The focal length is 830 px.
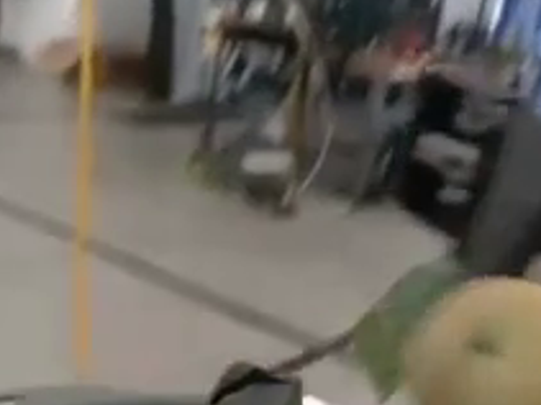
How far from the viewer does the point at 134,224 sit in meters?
3.814

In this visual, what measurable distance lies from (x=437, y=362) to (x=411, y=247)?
3929 millimetres

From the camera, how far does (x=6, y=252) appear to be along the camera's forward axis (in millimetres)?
3349

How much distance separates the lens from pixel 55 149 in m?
4.926

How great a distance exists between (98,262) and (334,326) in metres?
0.970

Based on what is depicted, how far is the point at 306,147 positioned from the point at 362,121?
356 millimetres

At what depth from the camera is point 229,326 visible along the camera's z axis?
290.1cm

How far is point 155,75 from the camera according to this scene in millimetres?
5452

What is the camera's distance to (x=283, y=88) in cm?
491.0

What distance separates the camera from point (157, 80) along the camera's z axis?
17.896 feet

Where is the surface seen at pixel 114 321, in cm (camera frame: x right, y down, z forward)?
(-50.6, 40.0, 284.4)

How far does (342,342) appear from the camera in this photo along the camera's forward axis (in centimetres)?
286.8

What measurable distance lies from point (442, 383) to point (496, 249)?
5.4cm

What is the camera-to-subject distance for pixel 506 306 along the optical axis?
17.5cm

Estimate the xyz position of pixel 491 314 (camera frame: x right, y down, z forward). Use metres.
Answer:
(0.048, 0.024, 0.175)

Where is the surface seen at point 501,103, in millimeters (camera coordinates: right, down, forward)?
(74, -31, 259)
